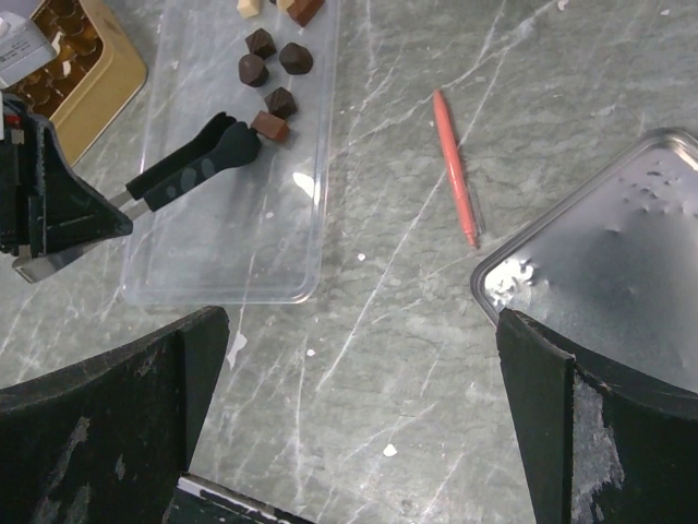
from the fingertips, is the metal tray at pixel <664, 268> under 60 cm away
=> Yes
